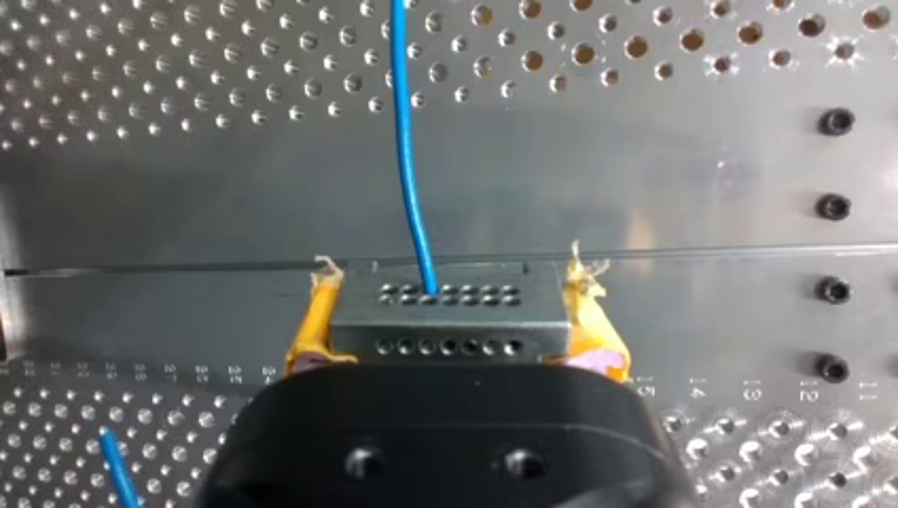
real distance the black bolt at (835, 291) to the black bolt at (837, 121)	6cm
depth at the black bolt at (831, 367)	24cm
